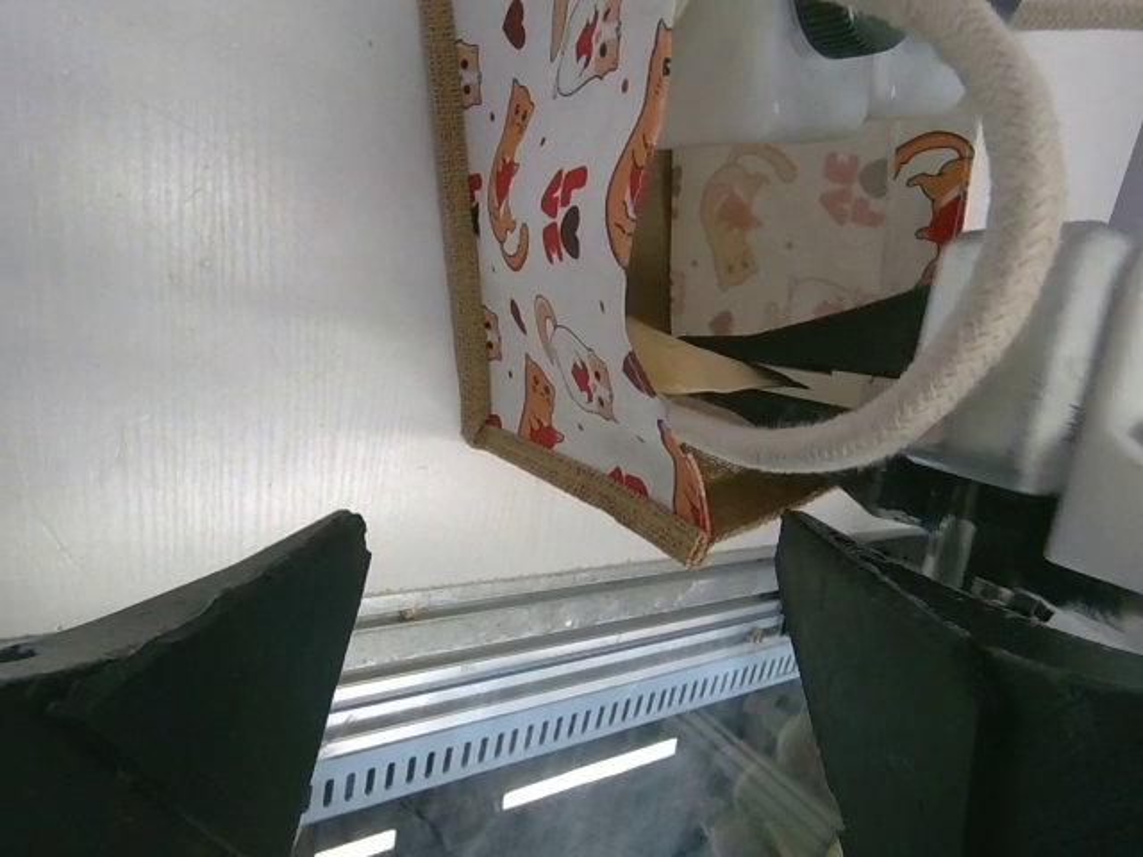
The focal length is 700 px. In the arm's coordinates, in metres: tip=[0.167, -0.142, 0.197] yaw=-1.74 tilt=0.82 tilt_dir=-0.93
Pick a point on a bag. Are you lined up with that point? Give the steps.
Bag: pixel (549, 90)
Going straight down, the gripper lands at: (319, 366)
Offset right in the image ≈ 0.065 m
Offset up in the image ≈ 0.101 m
Image right, in the arm's axes = (cos(yaw), sin(yaw)) = (cos(-1.74), sin(-1.74)) = (-0.168, -0.986)
Image up, in the arm's axes = (-sin(yaw), cos(yaw)) = (0.986, -0.168)
Move = offset right · image right + offset up · image up = 0.065 · (-0.168, -0.986) + 0.101 · (0.986, -0.168) = (0.089, -0.081) m
Target = tip + move = (0.167, -0.142) + (0.089, -0.081) = (0.256, -0.223) m
Length of the move = √(0.089² + (-0.081)²) = 0.120 m
Lined up (within 0.02 m)? 0.120 ≥ 0.02, so no
